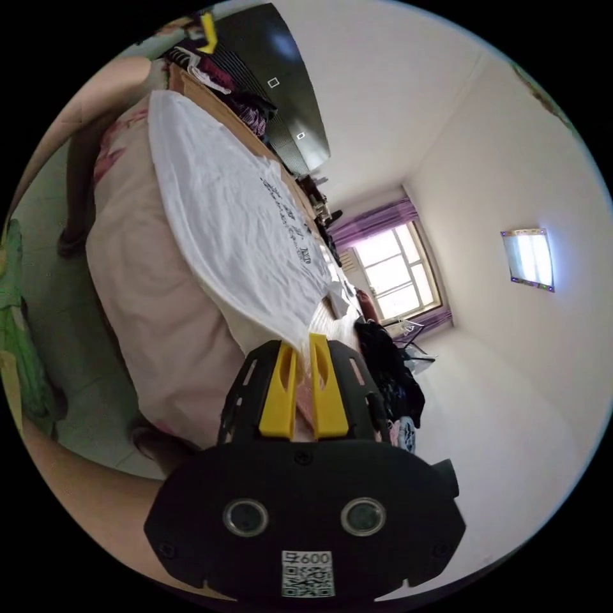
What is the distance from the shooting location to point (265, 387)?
74mm

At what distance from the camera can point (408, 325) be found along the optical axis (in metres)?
2.976

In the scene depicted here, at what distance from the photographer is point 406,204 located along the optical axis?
323.8cm

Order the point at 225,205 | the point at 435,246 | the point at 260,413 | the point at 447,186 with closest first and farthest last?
the point at 260,413, the point at 225,205, the point at 447,186, the point at 435,246

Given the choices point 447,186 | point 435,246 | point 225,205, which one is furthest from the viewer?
point 435,246

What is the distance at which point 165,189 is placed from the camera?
11.4 cm

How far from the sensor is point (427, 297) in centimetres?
383.4

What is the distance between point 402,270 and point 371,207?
1.612 metres

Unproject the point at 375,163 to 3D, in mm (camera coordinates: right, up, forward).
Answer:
(1057, 2313, 2052)

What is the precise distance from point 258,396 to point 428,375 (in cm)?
379.9

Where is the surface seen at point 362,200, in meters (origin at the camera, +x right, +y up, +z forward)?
(1.248, 2.548, 3.459)

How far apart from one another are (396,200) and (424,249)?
1288 millimetres

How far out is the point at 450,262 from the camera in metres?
2.827

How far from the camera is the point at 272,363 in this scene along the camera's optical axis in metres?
0.088

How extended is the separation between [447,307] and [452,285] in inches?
27.49

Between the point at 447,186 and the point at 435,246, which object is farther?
the point at 435,246

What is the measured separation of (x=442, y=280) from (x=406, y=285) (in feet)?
2.972

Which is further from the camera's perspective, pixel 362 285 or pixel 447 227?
pixel 362 285

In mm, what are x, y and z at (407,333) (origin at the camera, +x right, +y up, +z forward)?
(1872, -353, 3041)

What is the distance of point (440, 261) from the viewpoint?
3.185m

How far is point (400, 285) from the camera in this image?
3.939 meters

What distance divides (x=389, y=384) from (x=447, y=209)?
3.272 meters
